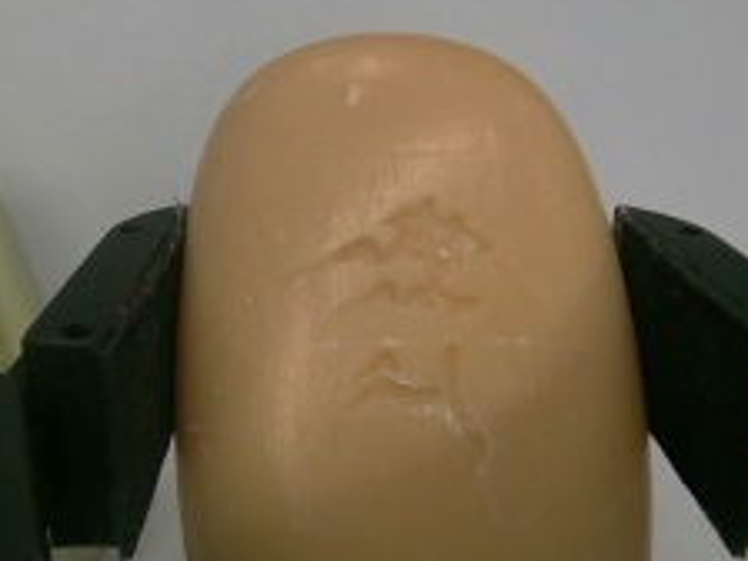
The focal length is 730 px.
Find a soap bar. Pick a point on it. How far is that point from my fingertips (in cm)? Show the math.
Where the fingertips would meet: at (386, 265), depth ~ 11.4 cm
Soap bar: at (415, 439), depth ~ 7.3 cm
Forward = object depth - fingertip depth = 7.3 - 11.4 = -4.1 cm
Right of the fingertips ~ 0.0 cm
Down from the fingertips ~ 1.5 cm
Total distance = sqrt(forward**2 + right**2 + down**2) = sqrt((-4.1)**2 + 0.0**2 + 1.5**2) = 4.4 cm
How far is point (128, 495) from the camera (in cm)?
7.3
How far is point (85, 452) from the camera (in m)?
0.069
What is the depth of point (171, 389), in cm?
8.7
